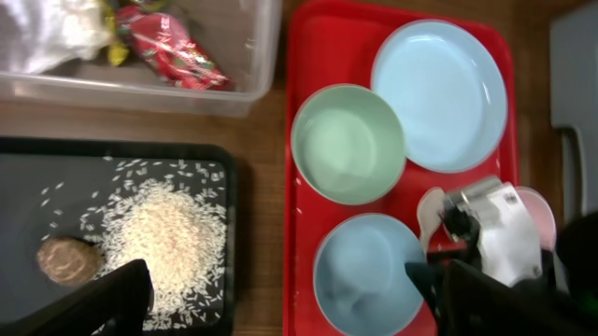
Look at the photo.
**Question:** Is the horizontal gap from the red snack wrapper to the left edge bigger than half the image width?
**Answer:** No

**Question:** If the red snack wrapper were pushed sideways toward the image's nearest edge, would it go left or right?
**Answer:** Left

